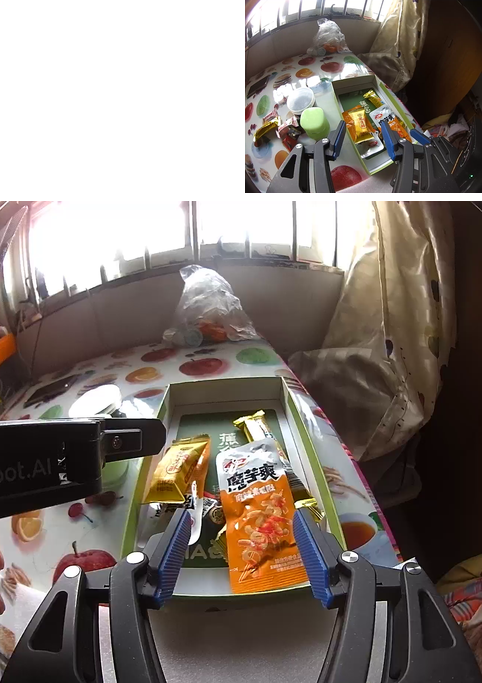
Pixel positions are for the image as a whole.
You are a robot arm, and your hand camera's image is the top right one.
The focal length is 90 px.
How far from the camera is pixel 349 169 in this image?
0.149 metres

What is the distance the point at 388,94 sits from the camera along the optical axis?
262 millimetres

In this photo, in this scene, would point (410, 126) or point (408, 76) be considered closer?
point (410, 126)

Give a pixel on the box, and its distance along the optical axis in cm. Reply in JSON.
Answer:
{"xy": [390, 95], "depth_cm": 25.2}

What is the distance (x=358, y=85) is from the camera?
0.296m

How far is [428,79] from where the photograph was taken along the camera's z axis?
0.682 metres

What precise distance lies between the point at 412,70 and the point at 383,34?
1.146 ft

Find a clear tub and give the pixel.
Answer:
[300,101]

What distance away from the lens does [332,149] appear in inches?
2.75

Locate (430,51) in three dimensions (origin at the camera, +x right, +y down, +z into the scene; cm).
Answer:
(57.9, -41.4, 53.9)

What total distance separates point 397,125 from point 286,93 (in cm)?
35.2

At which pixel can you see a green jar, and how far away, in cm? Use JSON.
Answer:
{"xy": [314, 123], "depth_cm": 13.6}

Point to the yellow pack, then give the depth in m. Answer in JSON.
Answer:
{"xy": [362, 126], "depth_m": 0.178}

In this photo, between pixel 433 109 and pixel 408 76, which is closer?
pixel 408 76

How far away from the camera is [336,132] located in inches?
3.63

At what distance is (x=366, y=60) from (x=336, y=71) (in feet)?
1.154

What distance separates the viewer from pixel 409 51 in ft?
1.620

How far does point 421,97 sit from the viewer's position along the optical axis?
2.596 ft

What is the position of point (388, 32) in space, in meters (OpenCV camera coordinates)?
(0.192, -0.510, 0.533)

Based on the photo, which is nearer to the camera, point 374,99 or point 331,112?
point 331,112

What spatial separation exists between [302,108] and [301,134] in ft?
0.238
